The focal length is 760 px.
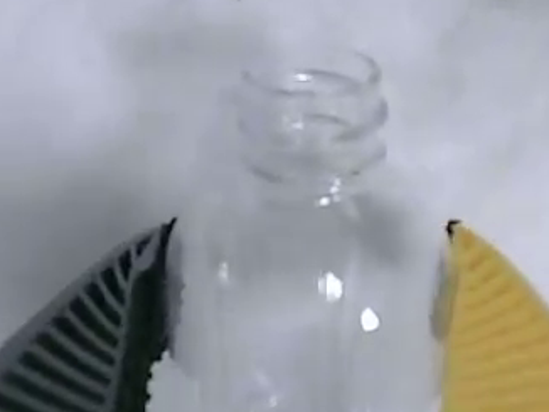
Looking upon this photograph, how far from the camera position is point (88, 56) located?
11.9 cm

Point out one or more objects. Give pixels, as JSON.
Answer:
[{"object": "clear bottle", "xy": [309, 355]}]

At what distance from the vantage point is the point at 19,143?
12.7 cm

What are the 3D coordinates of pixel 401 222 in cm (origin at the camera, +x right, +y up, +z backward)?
(2.1, -0.3, -12.8)

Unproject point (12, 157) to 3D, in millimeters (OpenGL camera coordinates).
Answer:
(-44, 8, -128)

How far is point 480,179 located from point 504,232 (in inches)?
0.47

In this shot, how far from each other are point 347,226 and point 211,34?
39mm

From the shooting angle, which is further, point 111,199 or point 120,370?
point 111,199

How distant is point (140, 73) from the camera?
12.0 centimetres

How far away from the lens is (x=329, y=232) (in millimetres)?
128

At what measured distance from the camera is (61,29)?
0.117 m

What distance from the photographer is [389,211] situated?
0.417 ft

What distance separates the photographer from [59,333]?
0.103 m

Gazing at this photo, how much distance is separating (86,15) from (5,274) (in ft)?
0.172

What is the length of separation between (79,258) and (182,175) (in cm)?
2.6

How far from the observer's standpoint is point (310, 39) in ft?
0.385
